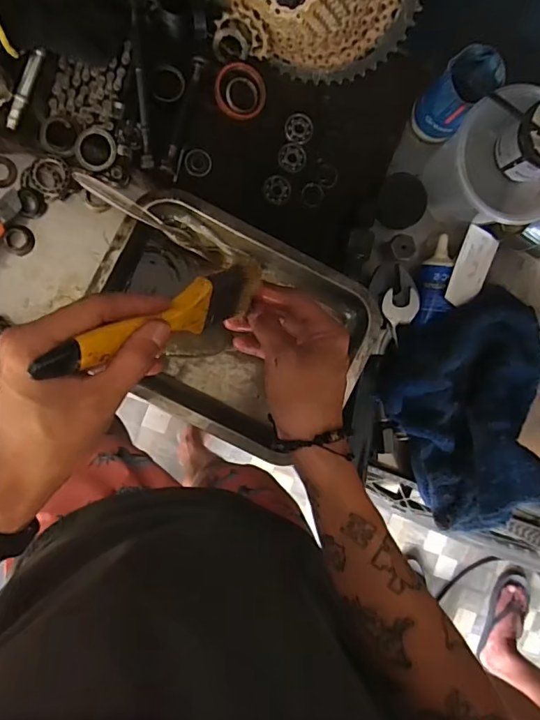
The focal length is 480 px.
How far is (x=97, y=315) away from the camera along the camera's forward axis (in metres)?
0.296

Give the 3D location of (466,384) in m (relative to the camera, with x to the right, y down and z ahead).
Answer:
(0.211, 0.026, 0.516)

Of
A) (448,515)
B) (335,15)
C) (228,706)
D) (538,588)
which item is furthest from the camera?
(538,588)

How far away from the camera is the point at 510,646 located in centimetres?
153.9

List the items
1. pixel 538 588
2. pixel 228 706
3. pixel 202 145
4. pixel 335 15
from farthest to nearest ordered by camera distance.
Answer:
pixel 538 588 > pixel 202 145 > pixel 335 15 > pixel 228 706

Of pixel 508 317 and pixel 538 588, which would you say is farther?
pixel 538 588

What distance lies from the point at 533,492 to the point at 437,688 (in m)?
0.259

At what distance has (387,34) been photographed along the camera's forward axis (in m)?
0.407

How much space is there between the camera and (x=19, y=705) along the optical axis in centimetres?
22.9

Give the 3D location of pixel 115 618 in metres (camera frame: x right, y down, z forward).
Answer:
(-0.096, 0.160, 0.298)

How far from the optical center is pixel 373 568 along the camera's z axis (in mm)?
336

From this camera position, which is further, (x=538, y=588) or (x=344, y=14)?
(x=538, y=588)

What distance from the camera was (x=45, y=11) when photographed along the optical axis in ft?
1.279

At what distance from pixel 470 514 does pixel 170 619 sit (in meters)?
0.354

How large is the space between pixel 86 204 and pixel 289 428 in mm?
298

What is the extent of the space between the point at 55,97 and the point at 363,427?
1.424ft

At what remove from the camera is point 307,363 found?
361mm

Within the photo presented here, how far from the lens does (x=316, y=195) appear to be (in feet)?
1.625

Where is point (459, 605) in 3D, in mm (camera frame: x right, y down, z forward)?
(630, 816, 1598)

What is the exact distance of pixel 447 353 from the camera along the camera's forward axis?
48.0 cm

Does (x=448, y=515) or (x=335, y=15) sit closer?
(x=335, y=15)

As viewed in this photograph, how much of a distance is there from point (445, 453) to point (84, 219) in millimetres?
437

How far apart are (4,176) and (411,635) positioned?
1.698 ft
